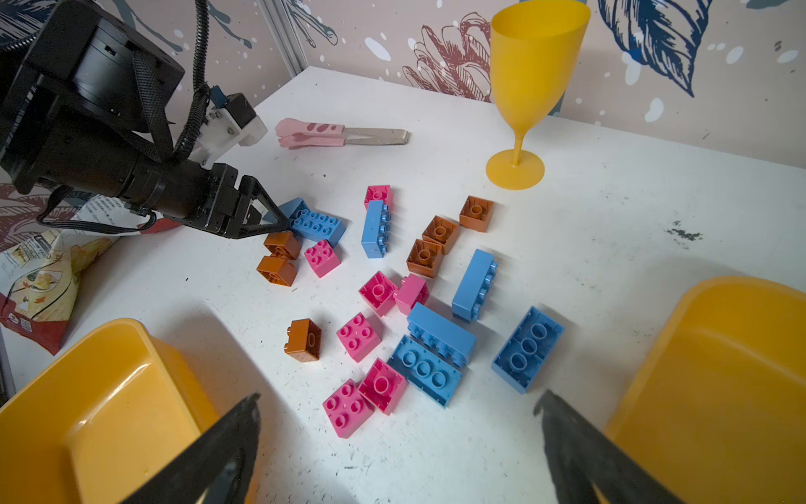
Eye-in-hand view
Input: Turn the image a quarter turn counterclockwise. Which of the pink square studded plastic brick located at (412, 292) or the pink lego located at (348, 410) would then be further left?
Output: the pink square studded plastic brick
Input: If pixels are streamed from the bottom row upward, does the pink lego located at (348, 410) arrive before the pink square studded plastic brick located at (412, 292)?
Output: yes
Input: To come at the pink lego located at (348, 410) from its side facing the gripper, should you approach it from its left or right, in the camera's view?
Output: right
